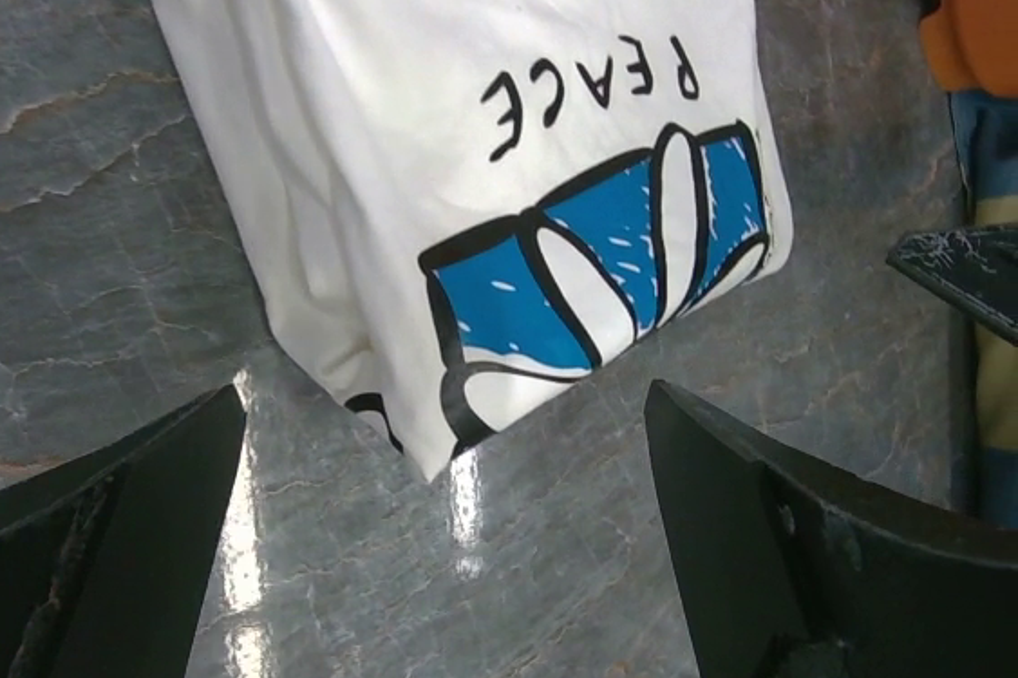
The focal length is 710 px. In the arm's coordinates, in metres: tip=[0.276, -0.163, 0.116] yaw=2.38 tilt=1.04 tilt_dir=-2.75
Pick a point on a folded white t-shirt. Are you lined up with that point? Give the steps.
Folded white t-shirt: pixel (404, 113)
Spot straight below the gripper: (265, 378)
Offset right in the image ≈ 0.023 m
Offset up in the image ≈ 0.079 m
Image right, in the arm's axes = (cos(yaw), sin(yaw)) = (cos(2.38), sin(2.38)) = (-0.724, 0.690)
Image up, in the arm's axes = (-sin(yaw), cos(yaw)) = (-0.690, -0.724)
Move = offset right × image right + offset up × image up = 0.023 × (-0.724, 0.690) + 0.079 × (-0.690, -0.724) = (-0.071, -0.041) m
Target = tip + move = (0.276, -0.163) + (-0.071, -0.041) = (0.205, -0.204) m
Distance to move = √((-0.071)² + (-0.041)²) = 0.082 m
Lined up (within 0.02 m)? 0.082 ≥ 0.02, so no
